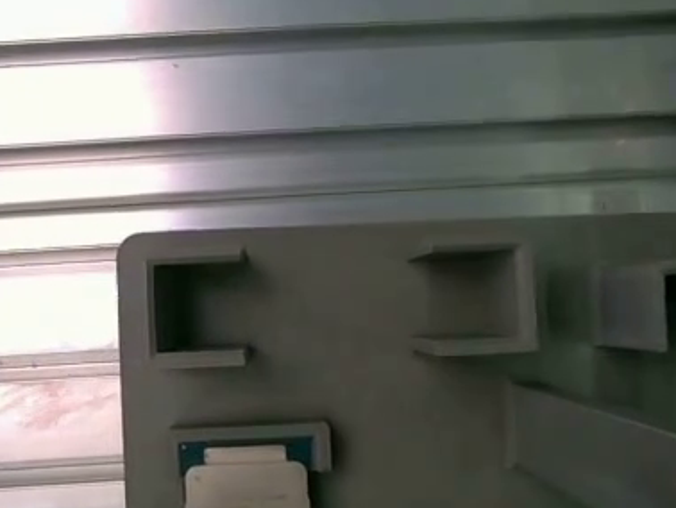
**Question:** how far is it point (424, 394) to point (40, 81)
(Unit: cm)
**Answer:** Roughly 18.7 centimeters in a straight line.

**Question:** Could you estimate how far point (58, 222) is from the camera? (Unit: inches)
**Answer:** 10.3 inches.

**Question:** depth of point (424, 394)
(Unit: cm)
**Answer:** It's 26.5 centimeters away.

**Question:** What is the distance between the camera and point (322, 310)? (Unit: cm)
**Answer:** That's 26.3 centimeters.

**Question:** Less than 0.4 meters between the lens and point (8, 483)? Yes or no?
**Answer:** Yes.

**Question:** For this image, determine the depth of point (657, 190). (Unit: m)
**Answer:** Estimated at 0.286 meters.

